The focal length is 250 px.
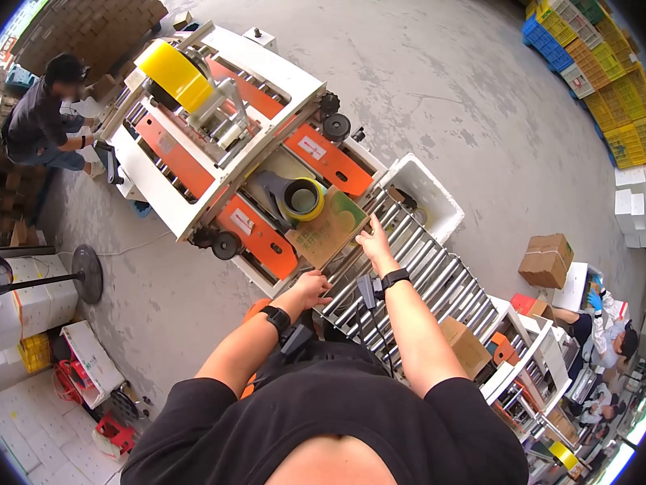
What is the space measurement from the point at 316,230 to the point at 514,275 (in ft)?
4.489

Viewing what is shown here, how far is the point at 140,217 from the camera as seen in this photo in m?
1.284

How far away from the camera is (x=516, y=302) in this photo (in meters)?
1.160

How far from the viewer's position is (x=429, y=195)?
1081 millimetres

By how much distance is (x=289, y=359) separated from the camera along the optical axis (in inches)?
15.94

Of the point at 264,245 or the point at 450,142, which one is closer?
the point at 264,245

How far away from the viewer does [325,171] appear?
2.152 feet

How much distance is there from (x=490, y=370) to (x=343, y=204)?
85.6 centimetres

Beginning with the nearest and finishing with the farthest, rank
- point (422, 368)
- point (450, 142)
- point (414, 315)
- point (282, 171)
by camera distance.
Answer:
point (422, 368) < point (414, 315) < point (282, 171) < point (450, 142)

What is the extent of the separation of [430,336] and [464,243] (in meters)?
1.134

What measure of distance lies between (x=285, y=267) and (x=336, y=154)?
0.340 metres

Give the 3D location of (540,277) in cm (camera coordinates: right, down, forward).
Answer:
(123.4, 19.7, 98.6)

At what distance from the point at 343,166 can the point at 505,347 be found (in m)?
0.830

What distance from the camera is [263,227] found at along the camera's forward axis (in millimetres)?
664

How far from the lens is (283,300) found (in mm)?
458

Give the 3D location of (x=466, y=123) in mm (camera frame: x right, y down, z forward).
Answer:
(902, -736, 1230)

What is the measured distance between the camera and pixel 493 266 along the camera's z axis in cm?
123.8

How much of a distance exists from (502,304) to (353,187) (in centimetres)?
69.1

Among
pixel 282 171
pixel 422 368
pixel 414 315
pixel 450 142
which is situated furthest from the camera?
pixel 450 142

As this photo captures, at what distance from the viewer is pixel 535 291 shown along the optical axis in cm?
116.4

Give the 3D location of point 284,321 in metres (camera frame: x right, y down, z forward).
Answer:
(-0.069, 0.141, 0.425)

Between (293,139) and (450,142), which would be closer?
(293,139)

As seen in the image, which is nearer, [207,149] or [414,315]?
[414,315]
